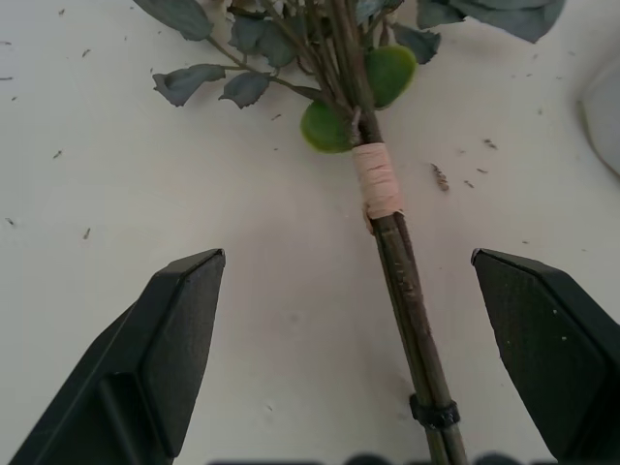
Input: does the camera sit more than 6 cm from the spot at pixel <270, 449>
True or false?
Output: true
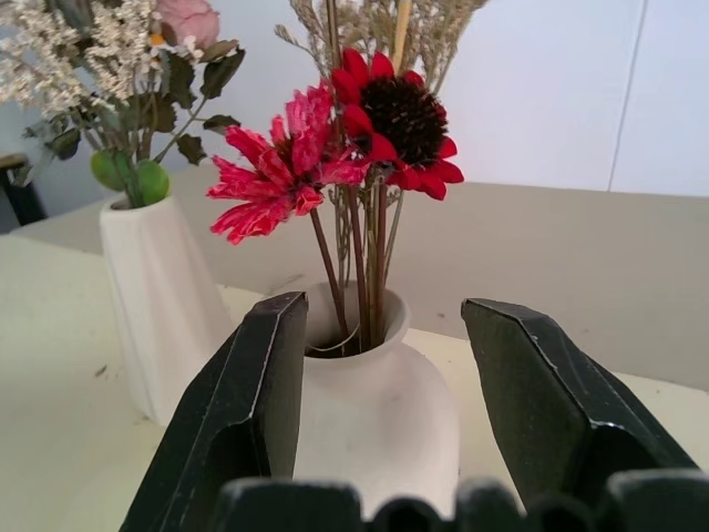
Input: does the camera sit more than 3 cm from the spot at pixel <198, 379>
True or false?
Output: true
